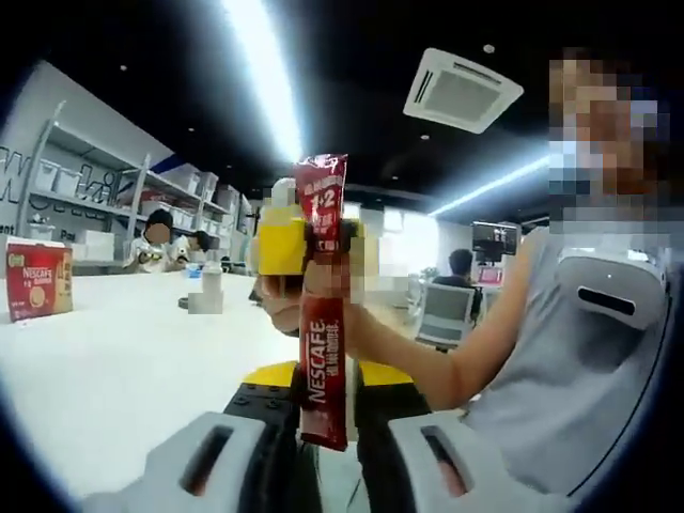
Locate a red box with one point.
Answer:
(35, 280)

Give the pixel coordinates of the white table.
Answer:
(108, 375)

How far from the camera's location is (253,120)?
2.38m

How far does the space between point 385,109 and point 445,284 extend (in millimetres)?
1928

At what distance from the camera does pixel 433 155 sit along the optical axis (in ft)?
9.40

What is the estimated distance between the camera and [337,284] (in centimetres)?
8.6

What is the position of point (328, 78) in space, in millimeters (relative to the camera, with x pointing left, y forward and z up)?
(59, 1640, 1726)

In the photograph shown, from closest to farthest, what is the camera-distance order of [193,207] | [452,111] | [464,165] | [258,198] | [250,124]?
[452,111]
[250,124]
[464,165]
[193,207]
[258,198]

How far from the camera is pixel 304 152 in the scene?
325.6 centimetres

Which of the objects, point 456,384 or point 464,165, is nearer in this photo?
point 456,384

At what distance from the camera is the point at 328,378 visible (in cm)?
8.8

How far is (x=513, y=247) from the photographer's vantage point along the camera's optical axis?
2145 mm

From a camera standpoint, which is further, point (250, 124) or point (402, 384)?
point (250, 124)

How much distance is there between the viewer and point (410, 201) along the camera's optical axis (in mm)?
4815

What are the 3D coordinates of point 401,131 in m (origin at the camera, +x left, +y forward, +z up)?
(-0.841, 2.443, 1.617)

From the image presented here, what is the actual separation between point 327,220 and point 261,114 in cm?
297.1

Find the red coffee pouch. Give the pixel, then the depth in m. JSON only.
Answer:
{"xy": [324, 322], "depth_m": 0.092}

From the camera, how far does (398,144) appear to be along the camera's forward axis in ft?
9.11

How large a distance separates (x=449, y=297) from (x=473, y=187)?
10.161ft

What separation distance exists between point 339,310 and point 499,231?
9.670ft
